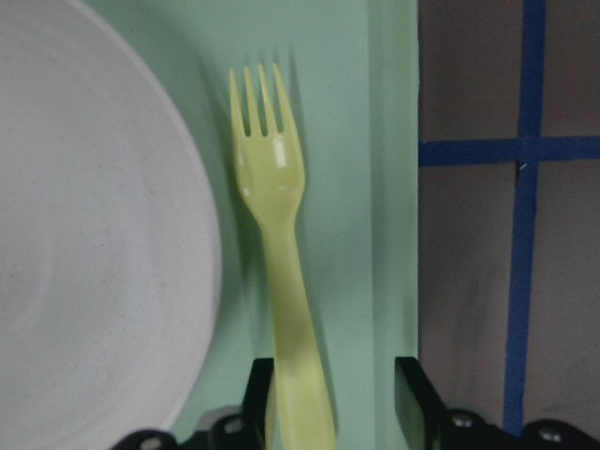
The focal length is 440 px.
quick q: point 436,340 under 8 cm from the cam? no
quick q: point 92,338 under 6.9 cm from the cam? no
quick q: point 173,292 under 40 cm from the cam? yes
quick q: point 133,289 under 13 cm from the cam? no
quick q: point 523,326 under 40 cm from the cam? yes
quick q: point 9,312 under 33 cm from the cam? yes
